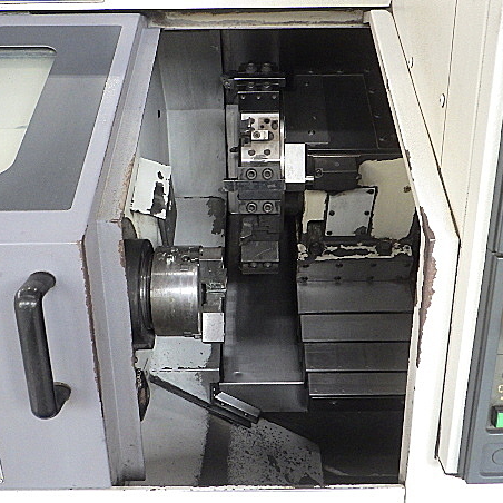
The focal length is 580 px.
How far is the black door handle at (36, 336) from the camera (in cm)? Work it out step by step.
Edge pixels: (32, 273), (51, 418)
Physical span ≈ 17.3 cm
Span in the image = √((51 - 32)² + (418 - 273)²) = 146 px
Distance from the camera = focal length × physical span / span in the image = 580 × 17.3 / 146 = 68.7 cm
